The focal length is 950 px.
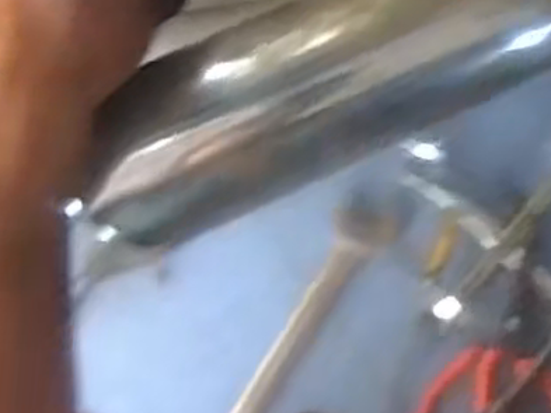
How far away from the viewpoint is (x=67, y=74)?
34.1 centimetres

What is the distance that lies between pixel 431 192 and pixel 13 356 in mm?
397

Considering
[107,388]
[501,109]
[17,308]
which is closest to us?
[17,308]

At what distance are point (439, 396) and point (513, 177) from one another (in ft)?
0.531

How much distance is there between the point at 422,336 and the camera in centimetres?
65.8

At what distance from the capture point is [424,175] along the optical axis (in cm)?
67.4

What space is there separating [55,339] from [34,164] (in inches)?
2.54

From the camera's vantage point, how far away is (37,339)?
13.42 inches

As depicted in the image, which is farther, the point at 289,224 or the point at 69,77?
the point at 289,224

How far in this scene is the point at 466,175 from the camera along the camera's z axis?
0.661 meters

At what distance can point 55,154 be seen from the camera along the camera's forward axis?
0.341m

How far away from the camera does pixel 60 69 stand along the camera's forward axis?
1.114 feet

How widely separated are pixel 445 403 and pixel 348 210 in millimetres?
152

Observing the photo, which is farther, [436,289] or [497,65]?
[436,289]

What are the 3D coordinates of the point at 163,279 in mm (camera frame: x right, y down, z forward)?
(-81, 53, 710)

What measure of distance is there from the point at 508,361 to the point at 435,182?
135mm

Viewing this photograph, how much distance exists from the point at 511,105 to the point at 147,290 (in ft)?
0.966

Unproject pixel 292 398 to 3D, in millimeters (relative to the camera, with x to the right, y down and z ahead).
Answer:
(12, 135, 670)

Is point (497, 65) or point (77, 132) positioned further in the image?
point (497, 65)

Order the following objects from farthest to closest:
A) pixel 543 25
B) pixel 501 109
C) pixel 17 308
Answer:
pixel 501 109 > pixel 543 25 > pixel 17 308

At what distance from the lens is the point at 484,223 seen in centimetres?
65.4

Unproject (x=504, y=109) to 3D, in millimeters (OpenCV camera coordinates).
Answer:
(158, -67, 646)

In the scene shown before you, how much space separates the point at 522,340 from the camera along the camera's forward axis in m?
0.637
